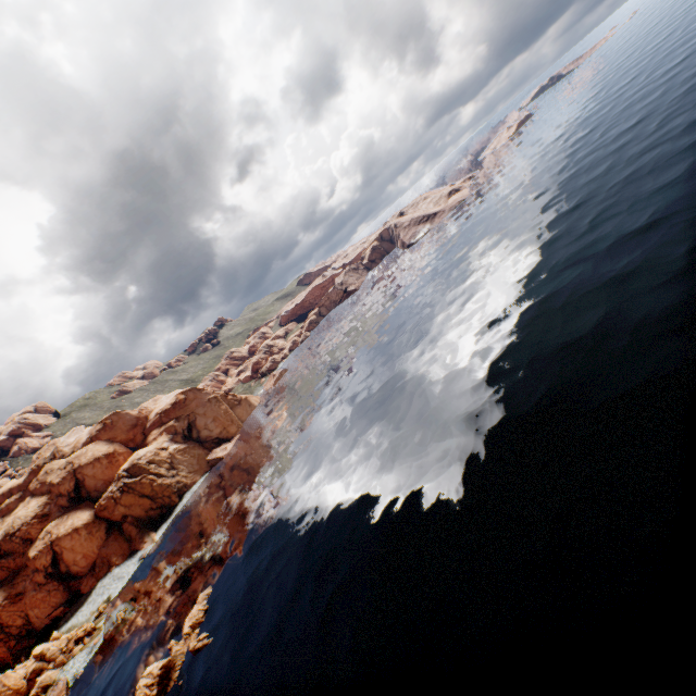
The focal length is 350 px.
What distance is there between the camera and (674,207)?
38562mm

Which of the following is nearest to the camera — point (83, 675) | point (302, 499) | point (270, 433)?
point (302, 499)

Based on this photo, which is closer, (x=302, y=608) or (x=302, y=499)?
(x=302, y=608)

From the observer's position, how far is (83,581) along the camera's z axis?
7712 cm

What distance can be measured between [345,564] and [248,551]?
20.2 meters

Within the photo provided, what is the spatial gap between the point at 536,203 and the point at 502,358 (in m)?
48.8

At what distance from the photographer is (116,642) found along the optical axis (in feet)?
175

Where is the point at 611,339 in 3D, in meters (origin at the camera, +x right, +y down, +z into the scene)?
(23.18, -0.72, 30.59)

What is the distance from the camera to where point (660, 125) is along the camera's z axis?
189ft

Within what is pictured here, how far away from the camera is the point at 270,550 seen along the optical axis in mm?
42938

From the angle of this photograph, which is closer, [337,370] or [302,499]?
[302,499]

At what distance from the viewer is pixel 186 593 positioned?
49.7 m

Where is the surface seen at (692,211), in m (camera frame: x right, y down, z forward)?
(35.61, -14.12, 36.00)

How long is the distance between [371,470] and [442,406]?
36.8ft

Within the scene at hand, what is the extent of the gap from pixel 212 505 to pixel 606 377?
230ft

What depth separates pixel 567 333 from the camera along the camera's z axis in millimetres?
35250

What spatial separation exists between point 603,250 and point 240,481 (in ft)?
229

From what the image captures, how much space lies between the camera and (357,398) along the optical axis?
196ft

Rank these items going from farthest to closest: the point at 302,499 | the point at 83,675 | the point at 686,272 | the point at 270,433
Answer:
1. the point at 270,433
2. the point at 83,675
3. the point at 302,499
4. the point at 686,272

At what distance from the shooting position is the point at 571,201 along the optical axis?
195 feet

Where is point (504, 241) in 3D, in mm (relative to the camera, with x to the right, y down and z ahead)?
(30326, -20604, 67625)

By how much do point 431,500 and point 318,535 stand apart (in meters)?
15.0
